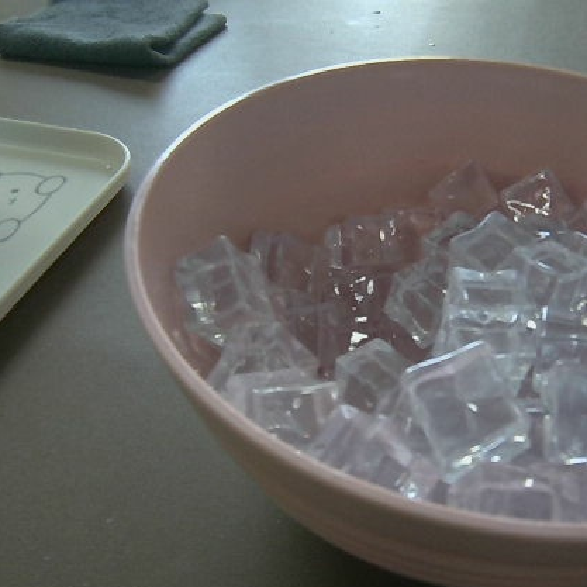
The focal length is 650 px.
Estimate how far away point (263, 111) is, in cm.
22.3
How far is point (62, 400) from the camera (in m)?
0.251
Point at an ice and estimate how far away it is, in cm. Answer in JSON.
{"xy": [368, 372], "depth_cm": 17.6}
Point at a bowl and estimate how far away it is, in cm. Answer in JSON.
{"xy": [324, 147], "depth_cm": 24.5}
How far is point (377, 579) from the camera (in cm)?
20.7
